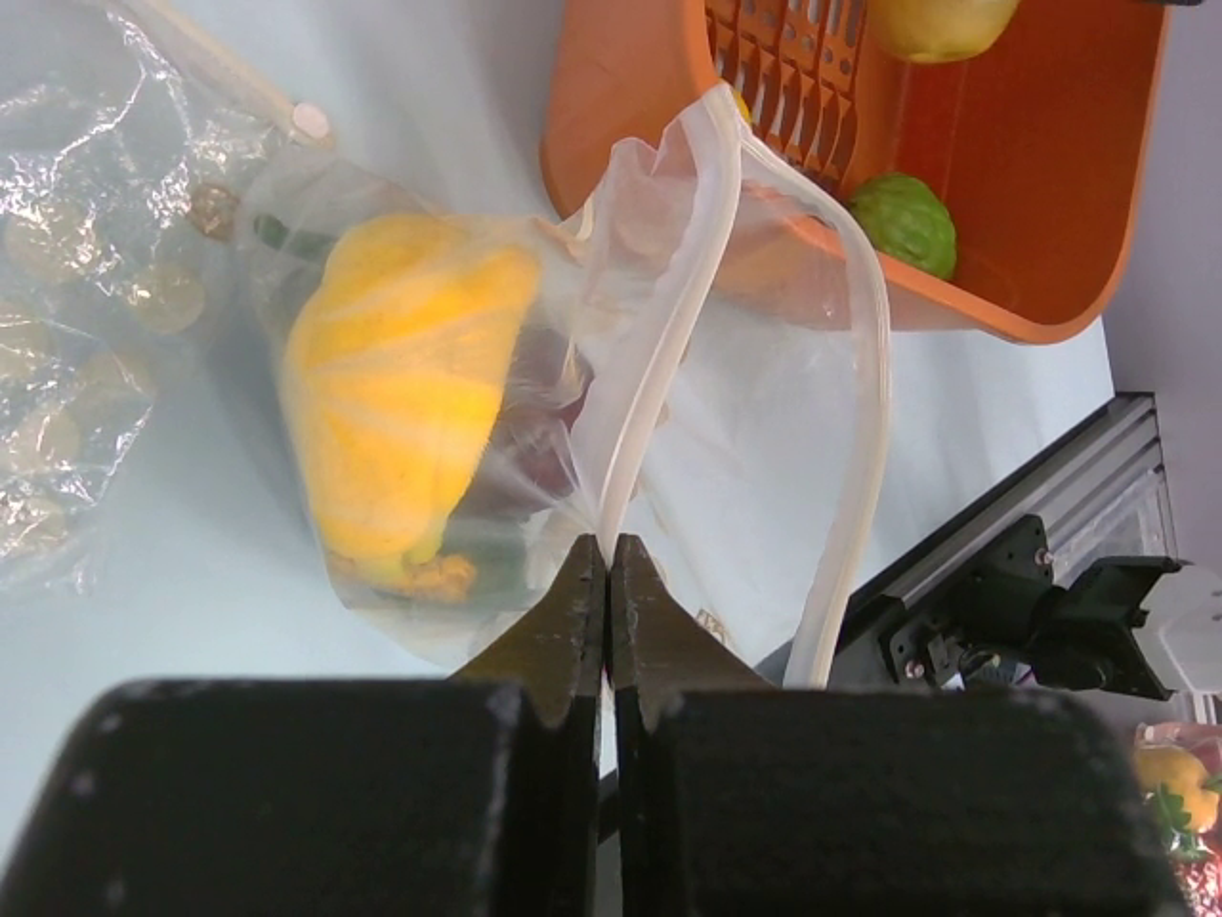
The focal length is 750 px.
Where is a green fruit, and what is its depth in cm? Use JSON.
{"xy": [902, 214], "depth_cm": 39.7}
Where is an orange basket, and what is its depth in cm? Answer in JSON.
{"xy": [1024, 134], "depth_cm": 42.1}
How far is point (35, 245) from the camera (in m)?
0.276
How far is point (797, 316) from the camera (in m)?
0.451
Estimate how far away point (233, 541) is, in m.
0.325
